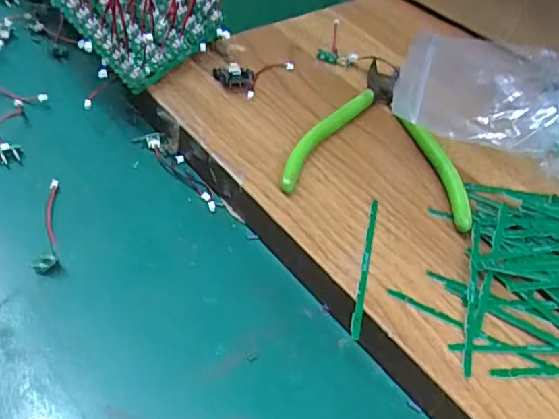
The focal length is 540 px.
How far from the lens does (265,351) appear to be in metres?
0.259

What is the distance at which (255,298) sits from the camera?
10.93 inches

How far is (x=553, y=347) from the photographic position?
247mm

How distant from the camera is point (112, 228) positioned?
299mm

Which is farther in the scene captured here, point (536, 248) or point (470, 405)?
point (536, 248)

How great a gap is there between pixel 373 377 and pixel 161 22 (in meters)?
0.247

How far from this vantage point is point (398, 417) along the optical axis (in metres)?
0.246

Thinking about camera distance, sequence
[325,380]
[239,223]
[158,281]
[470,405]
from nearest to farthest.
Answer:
[470,405] < [325,380] < [158,281] < [239,223]

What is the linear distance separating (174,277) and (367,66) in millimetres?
210

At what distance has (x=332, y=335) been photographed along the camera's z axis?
0.268 m

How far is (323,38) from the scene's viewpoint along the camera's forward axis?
405mm

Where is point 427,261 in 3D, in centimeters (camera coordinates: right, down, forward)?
(7.6, 2.7, 27.5)

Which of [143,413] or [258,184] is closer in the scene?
[143,413]

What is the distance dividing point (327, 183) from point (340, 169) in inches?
0.54

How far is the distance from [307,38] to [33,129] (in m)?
0.200

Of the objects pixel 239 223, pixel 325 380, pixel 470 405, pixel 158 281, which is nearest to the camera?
pixel 470 405

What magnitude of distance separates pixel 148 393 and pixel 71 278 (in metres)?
0.075

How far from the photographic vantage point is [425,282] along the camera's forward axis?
265 millimetres

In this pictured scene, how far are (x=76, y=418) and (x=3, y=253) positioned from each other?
106 millimetres

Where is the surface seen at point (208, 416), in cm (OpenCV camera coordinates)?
(-3.1, 9.2, 23.7)

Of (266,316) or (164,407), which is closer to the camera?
(164,407)

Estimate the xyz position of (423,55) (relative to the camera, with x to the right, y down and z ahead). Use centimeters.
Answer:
(9.7, -10.4, 36.0)

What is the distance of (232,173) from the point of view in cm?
30.1
